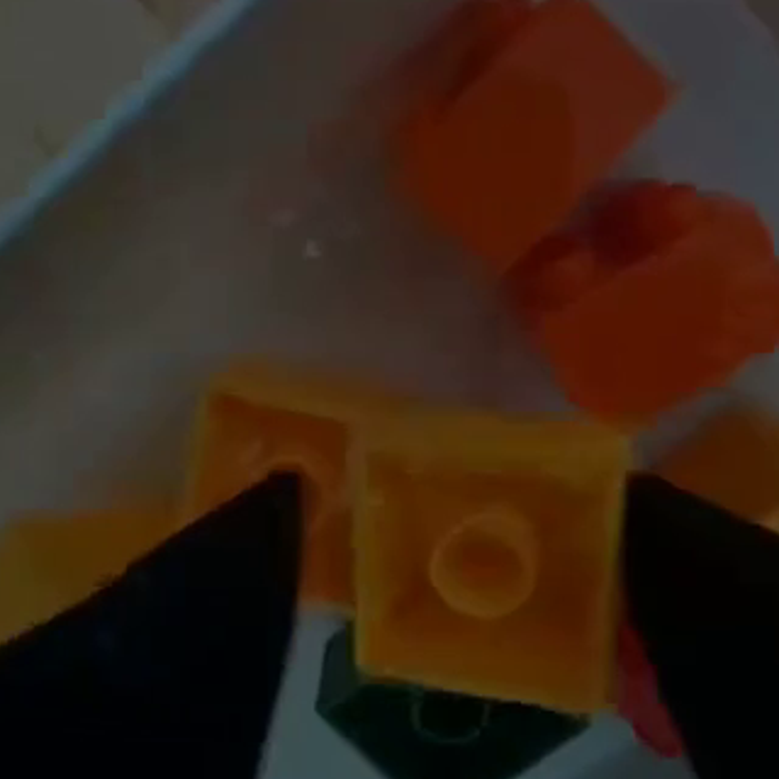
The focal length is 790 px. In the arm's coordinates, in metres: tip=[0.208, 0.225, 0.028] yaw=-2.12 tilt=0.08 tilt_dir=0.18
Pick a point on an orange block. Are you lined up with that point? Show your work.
Orange block: at (490, 505)
Going straight down, the gripper lands at: (469, 501)
Offset right in the image ≈ 0.003 m
Offset up in the image ≈ 0.007 m
Image right, in the arm's axes = (cos(yaw), sin(yaw)) = (cos(-2.12), sin(-2.12)) = (-0.522, -0.853)
Image up, in the arm's axes = (-sin(yaw), cos(yaw)) = (0.853, -0.522)
Move = offset right * image right + offset up * image up = 0.003 * (-0.522, -0.853) + 0.007 * (0.853, -0.522) = (0.004, -0.006) m
Goal = tip + move = (0.208, 0.225) + (0.004, -0.006) = (0.212, 0.219) m
Distance to move = sqrt(0.004^2 + (-0.006)^2) = 0.007 m
Lined up (within 0.02 m)? 0.007 < 0.02, so yes
